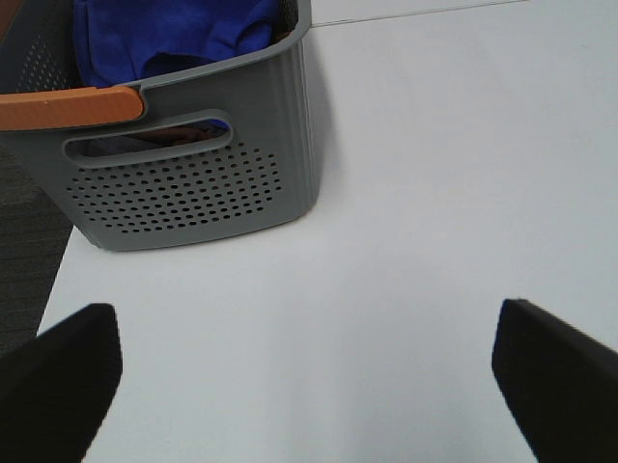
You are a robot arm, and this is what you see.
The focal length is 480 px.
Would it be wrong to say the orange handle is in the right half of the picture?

yes

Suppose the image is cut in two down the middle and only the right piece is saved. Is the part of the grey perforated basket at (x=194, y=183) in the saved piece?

no

